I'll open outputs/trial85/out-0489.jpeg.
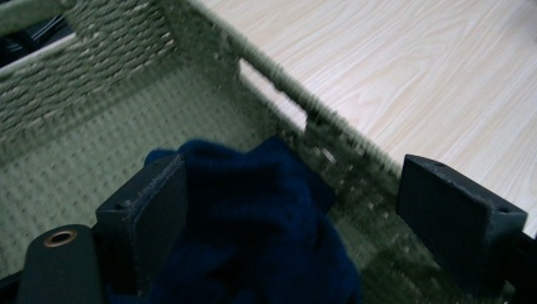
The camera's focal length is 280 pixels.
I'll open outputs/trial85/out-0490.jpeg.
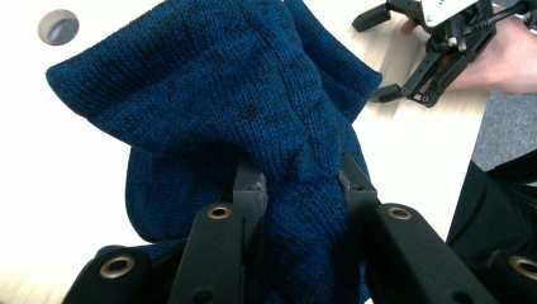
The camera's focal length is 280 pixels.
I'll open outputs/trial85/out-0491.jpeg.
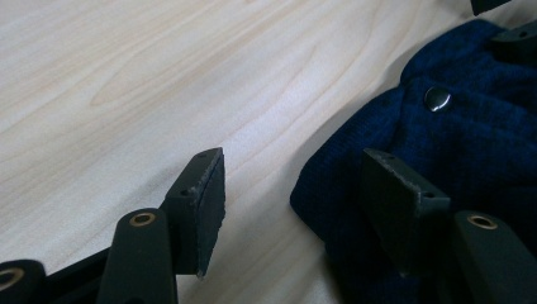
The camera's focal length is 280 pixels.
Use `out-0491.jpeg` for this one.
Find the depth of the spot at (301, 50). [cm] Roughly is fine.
15
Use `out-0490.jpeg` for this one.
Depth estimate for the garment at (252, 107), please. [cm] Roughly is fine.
9
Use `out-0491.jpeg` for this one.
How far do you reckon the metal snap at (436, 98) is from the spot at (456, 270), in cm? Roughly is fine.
7
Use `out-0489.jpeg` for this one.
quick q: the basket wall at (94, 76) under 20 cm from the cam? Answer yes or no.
No.
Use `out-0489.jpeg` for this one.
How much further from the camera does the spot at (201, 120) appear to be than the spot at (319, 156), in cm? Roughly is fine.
9
